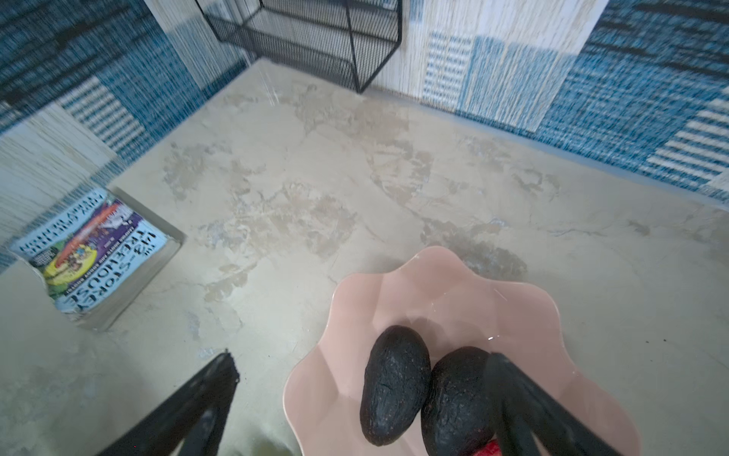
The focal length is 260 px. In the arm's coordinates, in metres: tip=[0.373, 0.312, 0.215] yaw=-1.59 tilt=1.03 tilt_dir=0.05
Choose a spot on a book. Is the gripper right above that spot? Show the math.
Book: pixel (97, 246)
Spot straight below the gripper: (376, 386)
Gap right in the image ≈ -0.380 m
Gap up in the image ≈ 0.161 m
Image right, in the arm's axes = (cos(yaw), sin(yaw)) = (cos(-1.59), sin(-1.59)) = (-0.019, -1.000)
Image up, in the arm's axes = (-sin(yaw), cos(yaw)) = (1.000, -0.019)
Move = gap right × image right + gap up × image up = -0.380 × (-0.019, -1.000) + 0.161 × (1.000, -0.019) = (0.168, 0.377) m
Goal = tip + move = (0.373, 0.312) + (0.168, 0.377) = (0.541, 0.689) m
Distance to move = √(0.168² + 0.377²) = 0.413 m
Lined up (within 0.02 m)? 0.413 ≥ 0.02, so no
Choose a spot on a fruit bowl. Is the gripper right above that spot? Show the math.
Fruit bowl: pixel (461, 309)
Spot straight below the gripper: (376, 386)
Gap right in the image ≈ 0.089 m
Gap up in the image ≈ 0.063 m
Image right, in the arm's axes = (cos(yaw), sin(yaw)) = (cos(-1.59), sin(-1.59)) = (-0.019, -1.000)
Image up, in the arm's axes = (-sin(yaw), cos(yaw)) = (1.000, -0.019)
Move = gap right × image right + gap up × image up = 0.089 × (-0.019, -1.000) + 0.063 × (1.000, -0.019) = (0.061, -0.090) m
Goal = tip + move = (0.373, 0.312) + (0.061, -0.090) = (0.434, 0.222) m
Distance to move = √(0.061² + (-0.090)²) = 0.109 m
Lined up (within 0.02 m)? 0.109 ≥ 0.02, so no
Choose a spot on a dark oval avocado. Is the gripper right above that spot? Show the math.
Dark oval avocado: pixel (398, 364)
Spot straight below the gripper: (376, 386)
Gap right in the image ≈ 0.020 m
Gap up in the image ≈ 0.014 m
Image right, in the arm's axes = (cos(yaw), sin(yaw)) = (cos(-1.59), sin(-1.59)) = (-0.019, -1.000)
Image up, in the arm's axes = (-sin(yaw), cos(yaw)) = (1.000, -0.019)
Move = gap right × image right + gap up × image up = 0.020 × (-0.019, -1.000) + 0.014 × (1.000, -0.019) = (0.014, -0.020) m
Goal = tip + move = (0.373, 0.312) + (0.014, -0.020) = (0.387, 0.292) m
Distance to move = √(0.014² + (-0.020)²) = 0.024 m
Lined up (within 0.02 m)? 0.024 ≥ 0.02, so no
